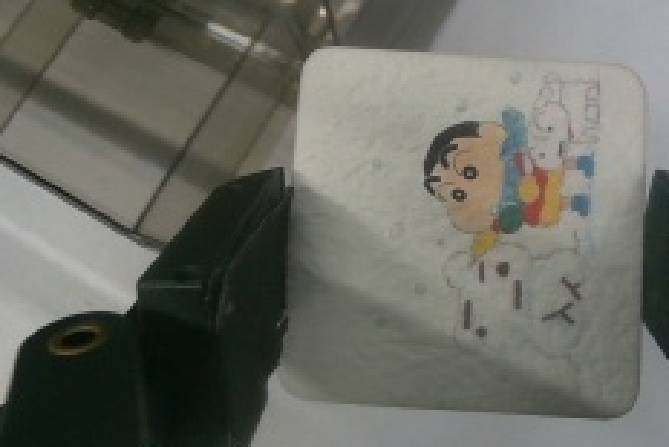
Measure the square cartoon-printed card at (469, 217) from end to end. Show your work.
Actual size: about 4.8 cm
Edge pixels: (457, 406), (480, 58)
Apparent size = sqrt((480 - 457)^2 + (406 - 58)^2) = 349 px
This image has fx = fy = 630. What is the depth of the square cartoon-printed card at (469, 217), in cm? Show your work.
Depth = focal length * actual size / apparent size = 630 * 4.8 / 349 = 8.7 cm
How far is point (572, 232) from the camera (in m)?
0.086
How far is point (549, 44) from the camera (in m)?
0.257
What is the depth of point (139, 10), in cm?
24.6
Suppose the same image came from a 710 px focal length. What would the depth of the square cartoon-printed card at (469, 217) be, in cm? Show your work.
Depth = focal length * actual size / apparent size = 710 * 4.8 / 349 = 9.8 cm
